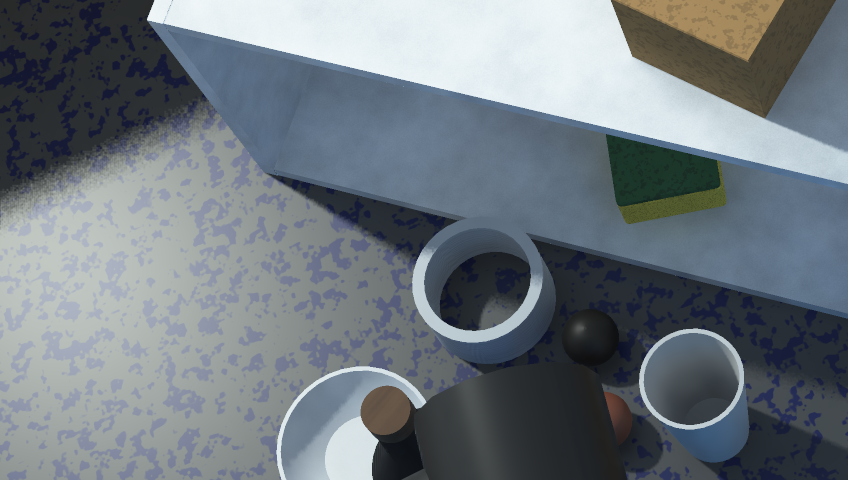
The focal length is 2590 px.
the roll of tape located at (463, 248) span across:
0.3 ft
distance camera to the cup located at (698, 392):
5.8 ft
